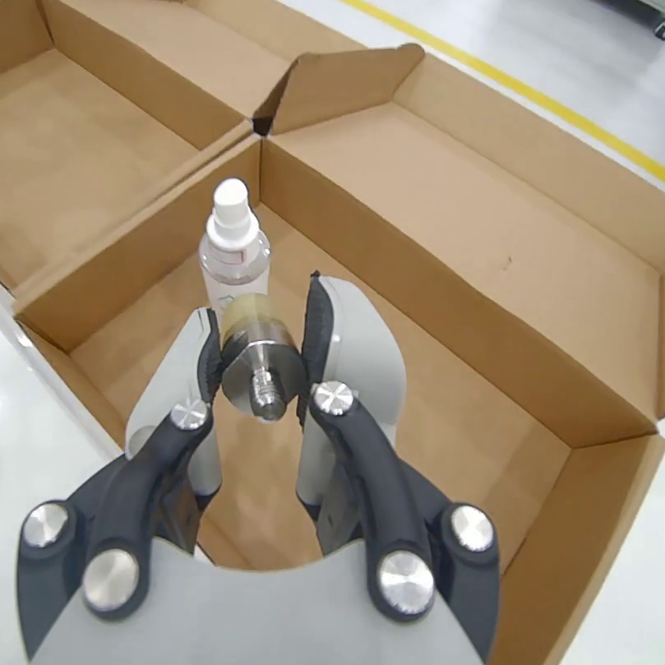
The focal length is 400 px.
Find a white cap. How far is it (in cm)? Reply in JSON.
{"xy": [233, 225], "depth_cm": 18.5}
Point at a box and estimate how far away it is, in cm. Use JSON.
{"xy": [57, 108], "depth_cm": 39.6}
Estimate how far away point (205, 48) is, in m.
0.397
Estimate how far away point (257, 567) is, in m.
0.227
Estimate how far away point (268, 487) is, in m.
0.248
